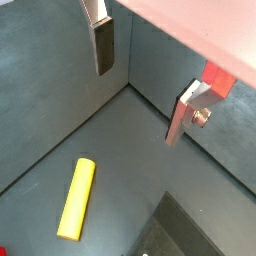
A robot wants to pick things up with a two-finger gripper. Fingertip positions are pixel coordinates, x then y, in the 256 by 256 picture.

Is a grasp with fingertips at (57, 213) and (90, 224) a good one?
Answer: Yes

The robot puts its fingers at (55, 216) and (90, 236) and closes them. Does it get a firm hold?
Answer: Yes

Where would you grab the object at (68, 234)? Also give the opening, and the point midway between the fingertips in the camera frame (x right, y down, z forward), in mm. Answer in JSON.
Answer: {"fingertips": [[65, 194], [94, 201]], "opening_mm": 54, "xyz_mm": [-80, 91, 274]}

